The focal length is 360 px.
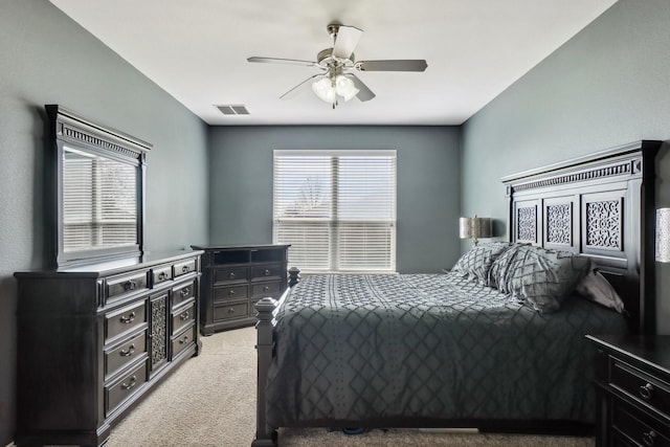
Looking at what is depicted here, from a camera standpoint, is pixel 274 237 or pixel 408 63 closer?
pixel 408 63

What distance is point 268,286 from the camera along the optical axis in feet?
15.4

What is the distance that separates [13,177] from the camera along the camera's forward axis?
2.09 meters

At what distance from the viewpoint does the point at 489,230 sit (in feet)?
13.3

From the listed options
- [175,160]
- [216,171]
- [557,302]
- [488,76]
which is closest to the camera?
[557,302]

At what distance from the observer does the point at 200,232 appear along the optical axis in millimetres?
4984

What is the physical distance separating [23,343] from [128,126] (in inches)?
76.9

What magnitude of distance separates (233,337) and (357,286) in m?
1.86

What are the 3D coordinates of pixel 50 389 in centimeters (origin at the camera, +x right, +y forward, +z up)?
(-163, 208, -95)

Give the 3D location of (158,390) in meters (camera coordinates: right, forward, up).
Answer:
(-1.38, 2.83, -1.31)

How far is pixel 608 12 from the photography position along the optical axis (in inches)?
95.3

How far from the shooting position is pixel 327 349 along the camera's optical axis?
214 centimetres

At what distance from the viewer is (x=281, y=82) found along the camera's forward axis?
12.1 feet

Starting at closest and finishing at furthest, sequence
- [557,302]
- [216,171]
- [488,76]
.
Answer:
[557,302], [488,76], [216,171]

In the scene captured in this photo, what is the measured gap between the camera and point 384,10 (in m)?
2.45

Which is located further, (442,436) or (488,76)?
(488,76)

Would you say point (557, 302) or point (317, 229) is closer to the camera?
point (557, 302)

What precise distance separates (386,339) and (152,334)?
179 cm

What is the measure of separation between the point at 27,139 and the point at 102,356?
1.37m

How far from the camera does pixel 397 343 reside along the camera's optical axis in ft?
7.06

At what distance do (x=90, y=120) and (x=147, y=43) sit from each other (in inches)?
31.8

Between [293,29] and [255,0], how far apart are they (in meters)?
0.40

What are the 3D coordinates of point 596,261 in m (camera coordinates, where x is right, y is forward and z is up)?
(1.80, 2.50, -0.26)
